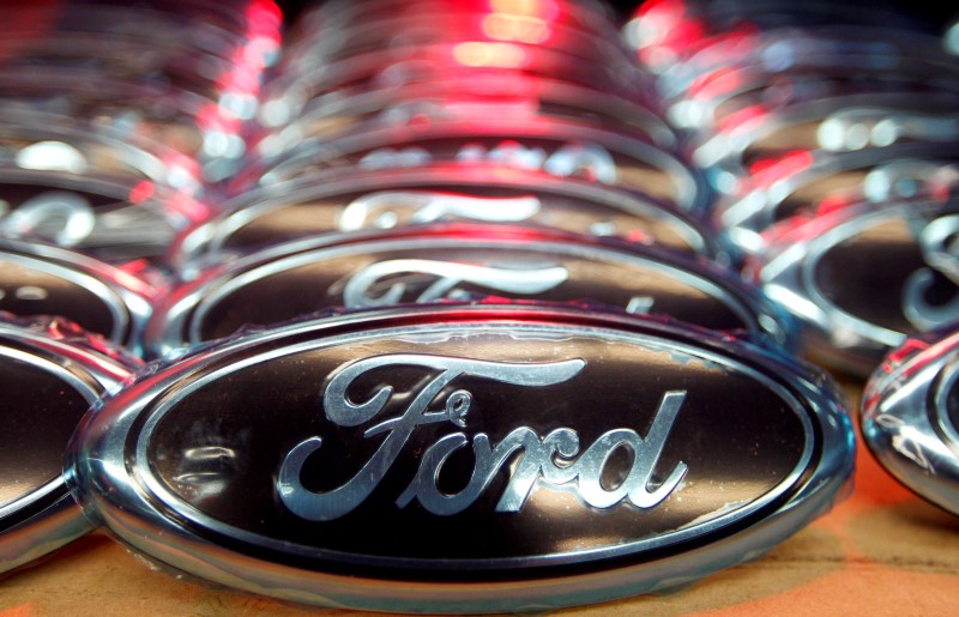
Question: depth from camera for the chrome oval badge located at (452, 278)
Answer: 56.2 cm.

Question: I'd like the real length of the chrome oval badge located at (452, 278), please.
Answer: 22.0 cm.

